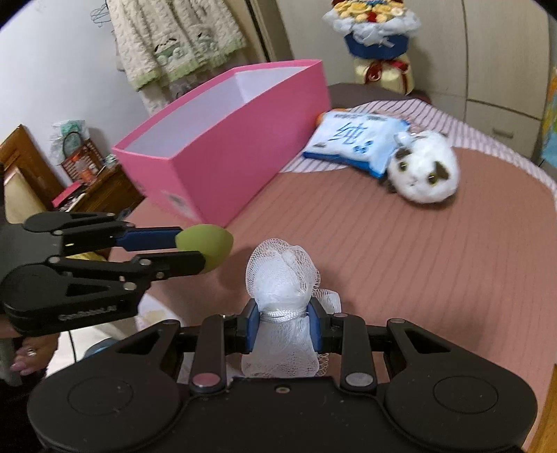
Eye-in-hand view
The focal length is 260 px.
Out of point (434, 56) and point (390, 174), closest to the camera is point (390, 174).
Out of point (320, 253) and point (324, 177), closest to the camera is point (320, 253).
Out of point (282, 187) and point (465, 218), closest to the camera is point (465, 218).
